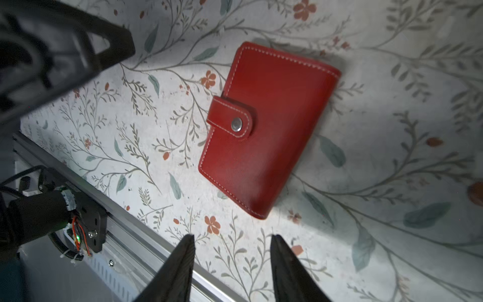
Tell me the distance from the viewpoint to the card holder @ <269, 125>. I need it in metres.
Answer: Around 0.111 m.
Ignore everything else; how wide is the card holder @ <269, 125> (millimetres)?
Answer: The card holder @ <269, 125>: about 75 mm.
